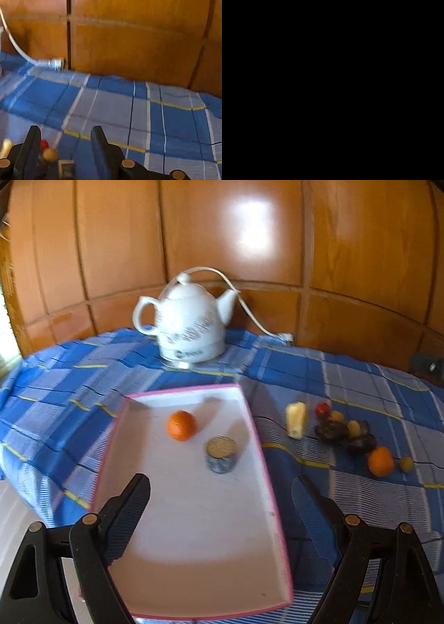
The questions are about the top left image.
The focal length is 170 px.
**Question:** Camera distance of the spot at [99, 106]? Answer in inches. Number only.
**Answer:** 15.6

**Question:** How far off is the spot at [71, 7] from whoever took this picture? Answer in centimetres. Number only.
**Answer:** 41.7

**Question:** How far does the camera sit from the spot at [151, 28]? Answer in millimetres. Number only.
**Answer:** 430

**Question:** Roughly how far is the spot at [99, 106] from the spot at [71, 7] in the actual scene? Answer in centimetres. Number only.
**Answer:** 27.0

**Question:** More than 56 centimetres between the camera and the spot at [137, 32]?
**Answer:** no

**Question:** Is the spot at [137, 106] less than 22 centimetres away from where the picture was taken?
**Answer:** no

